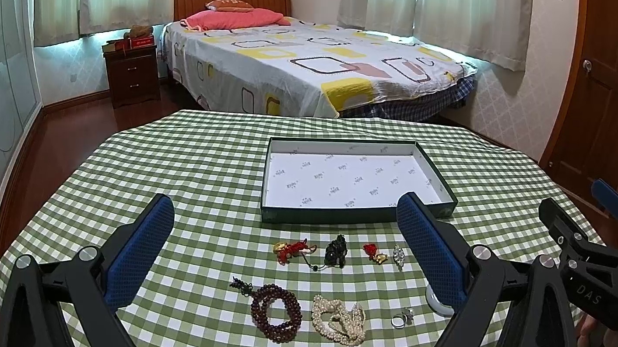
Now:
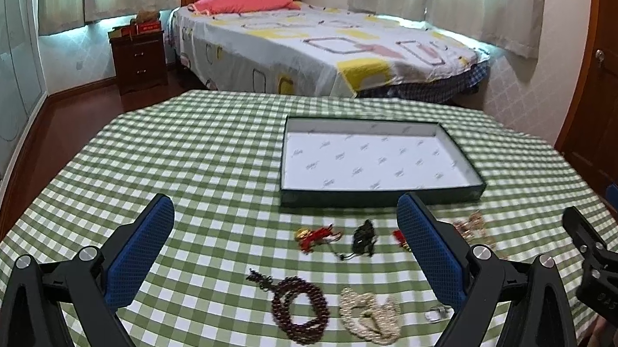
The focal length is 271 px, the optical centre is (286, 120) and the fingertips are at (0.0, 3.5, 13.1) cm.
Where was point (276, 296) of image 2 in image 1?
[255, 300]
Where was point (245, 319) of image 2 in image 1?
[228, 320]
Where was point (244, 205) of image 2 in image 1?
[229, 220]
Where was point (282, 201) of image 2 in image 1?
[263, 217]
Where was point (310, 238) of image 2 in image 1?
[287, 251]
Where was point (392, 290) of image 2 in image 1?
[359, 298]
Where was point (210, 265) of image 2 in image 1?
[199, 273]
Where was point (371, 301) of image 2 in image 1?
[340, 307]
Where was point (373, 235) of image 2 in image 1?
[344, 249]
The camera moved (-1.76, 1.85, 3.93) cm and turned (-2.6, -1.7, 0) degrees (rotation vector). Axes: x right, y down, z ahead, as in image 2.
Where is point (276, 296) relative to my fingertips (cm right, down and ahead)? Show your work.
Match in image 1: (255, 300)
Lens distortion: too large to triangulate
Estimated depth ≈ 23.3 cm
Right of the camera ≈ -1.0 cm
Down from the camera ≈ 17.9 cm
From the fingertips = (right, down, depth) - fingertips = (-1.0, 17.9, 23.3) - (0.0, 3.5, 13.1) = (-1.0, 14.4, 10.2) cm
Between the fingers? no
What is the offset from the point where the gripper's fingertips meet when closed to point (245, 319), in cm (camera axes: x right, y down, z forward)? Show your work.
Match in image 1: (228, 320)
Lens distortion: too large to triangulate
Estimated depth ≈ 20.8 cm
Right of the camera ≈ -4.0 cm
Down from the camera ≈ 19.4 cm
From the fingertips = (right, down, depth) - fingertips = (-4.0, 19.4, 20.8) - (0.0, 3.5, 13.1) = (-4.0, 15.9, 7.7) cm
Between the fingers? no
